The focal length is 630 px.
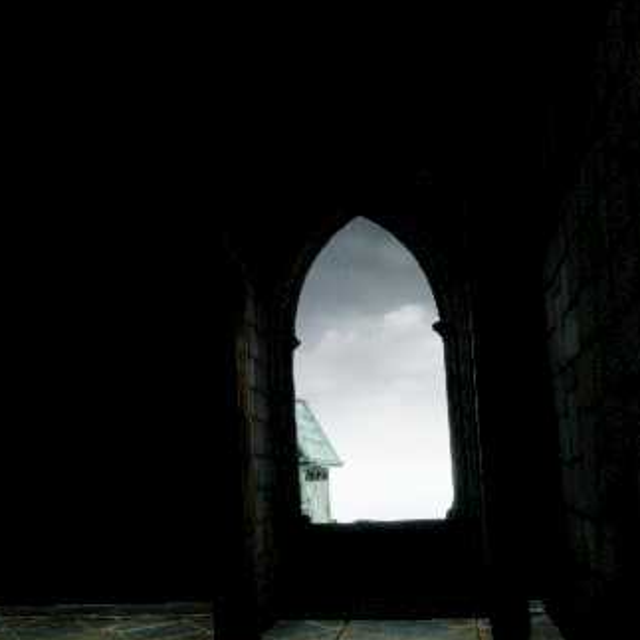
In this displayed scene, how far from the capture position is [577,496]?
4.00 meters

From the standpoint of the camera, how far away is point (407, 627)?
5.34 metres

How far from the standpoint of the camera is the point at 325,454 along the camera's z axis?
81.9 feet

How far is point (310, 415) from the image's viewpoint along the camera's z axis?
89.7ft

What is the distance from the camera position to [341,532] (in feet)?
20.0

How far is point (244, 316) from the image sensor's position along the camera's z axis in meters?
5.80

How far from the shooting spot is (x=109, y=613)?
21.1ft

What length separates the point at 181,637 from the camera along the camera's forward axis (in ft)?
17.8
